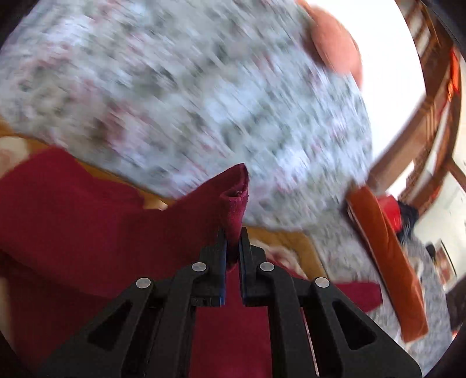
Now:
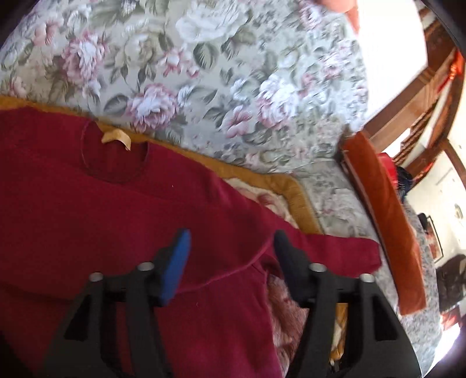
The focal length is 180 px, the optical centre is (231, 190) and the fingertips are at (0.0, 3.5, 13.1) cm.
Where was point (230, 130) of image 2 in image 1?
[251, 199]
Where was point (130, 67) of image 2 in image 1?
[168, 144]
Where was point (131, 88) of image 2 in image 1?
[169, 163]
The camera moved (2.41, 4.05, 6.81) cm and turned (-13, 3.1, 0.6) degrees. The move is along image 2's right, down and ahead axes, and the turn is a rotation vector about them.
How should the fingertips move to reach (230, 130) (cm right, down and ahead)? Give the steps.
Match in image 1: (251, 199)
Lens distortion: small
With the camera's turn undone = (251, 199) rotated by (13, -3.1, -0.6) degrees = (241, 158)
Shift in y = 158 - 130 = 28 px
Pixels from centre = 158 - 190 = -32 px
Depth = (focal length * move down - pixels from centre * move ahead) / shift = (180 * 4.05 - (-32) * 6.81) / 28 = (729 - (-217.92)) / 28 = 946.92 / 28 = 33.8 cm
Right of the camera ≈ -0.2 cm
Down from the camera ≈ -11.6 cm
From the fingertips = (right, down, depth) - fingertips = (-0.2, -11.6, 33.8) - (0.0, 3.5, 13.1) = (-0.2, -15.1, 20.7) cm
Between the fingers? no
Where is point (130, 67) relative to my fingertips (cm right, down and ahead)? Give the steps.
Match in image 1: (168, 144)
Lens distortion: too large to triangulate
Depth ≈ 18.4 cm
Right of the camera ≈ -14.6 cm
Down from the camera ≈ -17.8 cm
From the fingertips = (right, down, depth) - fingertips = (-14.6, -17.8, 18.4) - (0.0, 3.5, 13.1) = (-14.6, -21.3, 5.3) cm
Between the fingers? no
